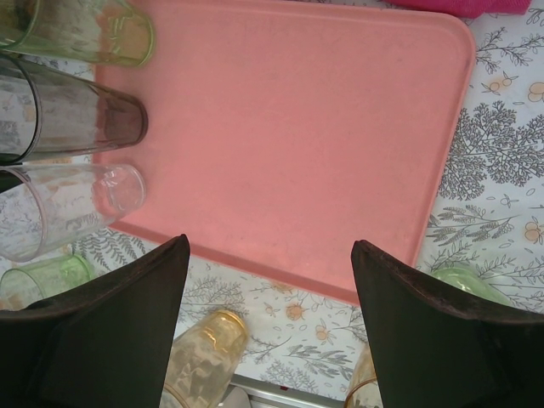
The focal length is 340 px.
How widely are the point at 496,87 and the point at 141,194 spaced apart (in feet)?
1.220

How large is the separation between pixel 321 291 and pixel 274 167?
13.8 cm

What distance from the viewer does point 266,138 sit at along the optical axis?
1.115 feet

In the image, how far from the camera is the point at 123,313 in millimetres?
85

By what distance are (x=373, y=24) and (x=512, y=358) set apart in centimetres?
30.1

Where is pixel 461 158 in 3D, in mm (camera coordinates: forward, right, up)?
(290, 165, 39)

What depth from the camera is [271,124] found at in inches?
13.20

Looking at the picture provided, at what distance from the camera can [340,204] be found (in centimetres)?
32.9

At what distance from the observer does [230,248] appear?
37.8 cm

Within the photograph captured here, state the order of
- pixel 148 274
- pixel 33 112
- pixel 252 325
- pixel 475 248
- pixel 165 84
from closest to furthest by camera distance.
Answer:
pixel 148 274 → pixel 33 112 → pixel 475 248 → pixel 165 84 → pixel 252 325

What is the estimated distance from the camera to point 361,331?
1.151 feet

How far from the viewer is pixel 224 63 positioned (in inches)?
13.32

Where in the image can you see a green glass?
(81, 34)

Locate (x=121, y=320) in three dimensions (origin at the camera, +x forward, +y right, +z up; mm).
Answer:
(85, -39, -30)

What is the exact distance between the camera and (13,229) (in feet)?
0.942

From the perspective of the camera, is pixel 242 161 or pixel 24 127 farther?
pixel 242 161

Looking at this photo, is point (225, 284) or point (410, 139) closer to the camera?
point (410, 139)

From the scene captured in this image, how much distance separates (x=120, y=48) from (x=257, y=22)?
5.32 inches
